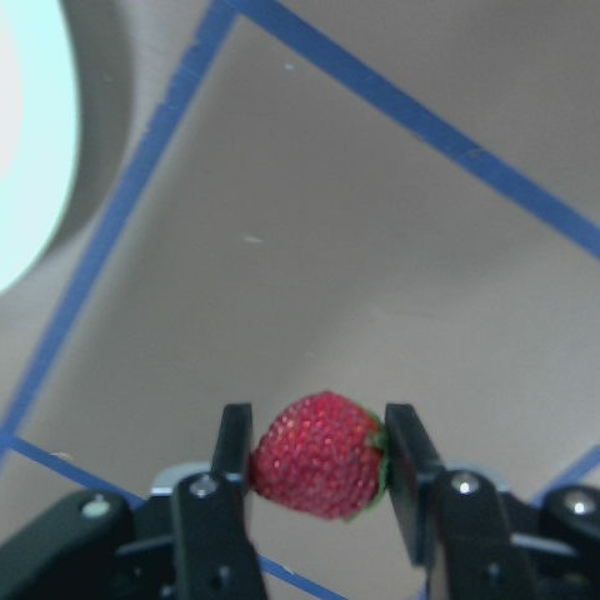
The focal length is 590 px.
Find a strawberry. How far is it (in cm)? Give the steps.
Position in the image: (319, 463)
Endpoints: (268, 431), (384, 481)
Size in the image = √((384 - 268)² + (481 - 431)²) = 126 px
Real size ≈ 3.1 cm
Depth = focal length × real size / size in the image = 590 × 3.1 / 126 = 14.5 cm
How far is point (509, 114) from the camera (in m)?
0.204
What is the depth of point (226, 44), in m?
0.201
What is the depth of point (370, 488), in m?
0.142
